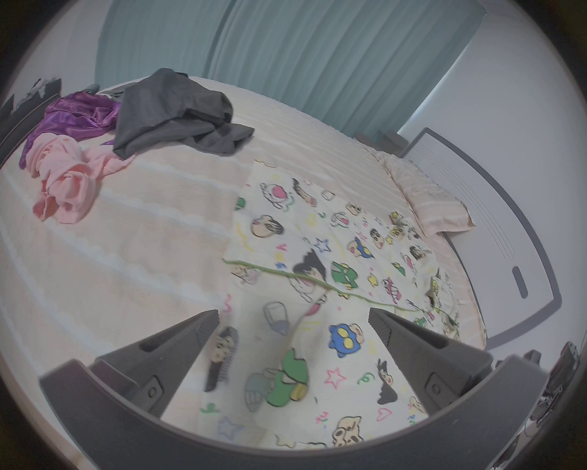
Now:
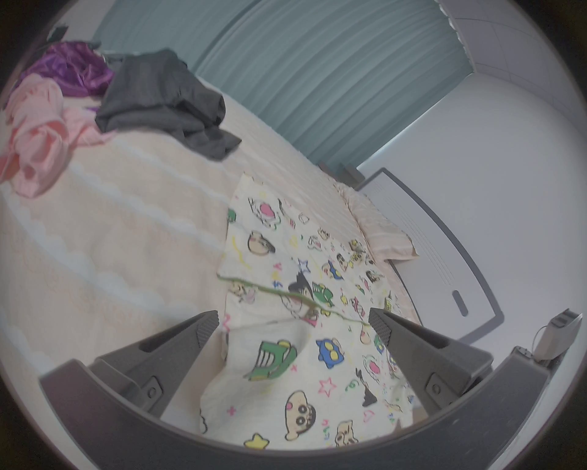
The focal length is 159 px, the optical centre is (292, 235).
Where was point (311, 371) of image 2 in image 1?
[317, 359]
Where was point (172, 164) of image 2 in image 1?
[185, 169]
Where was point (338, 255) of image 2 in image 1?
[373, 231]
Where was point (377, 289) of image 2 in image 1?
[422, 267]
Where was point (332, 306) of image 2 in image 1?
[354, 287]
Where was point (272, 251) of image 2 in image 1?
[280, 233]
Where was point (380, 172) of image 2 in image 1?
[423, 133]
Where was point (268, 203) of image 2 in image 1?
[281, 185]
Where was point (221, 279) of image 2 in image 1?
[226, 263]
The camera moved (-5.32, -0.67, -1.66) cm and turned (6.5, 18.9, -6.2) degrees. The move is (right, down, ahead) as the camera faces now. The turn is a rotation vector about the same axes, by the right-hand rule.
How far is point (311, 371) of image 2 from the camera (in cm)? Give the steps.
In image 1: (317, 359)
Lens distortion: too large to triangulate
Depth: about 13.6 cm
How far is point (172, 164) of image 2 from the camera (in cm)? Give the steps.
In image 1: (185, 169)
Lens distortion: too large to triangulate
Depth: about 17.1 cm
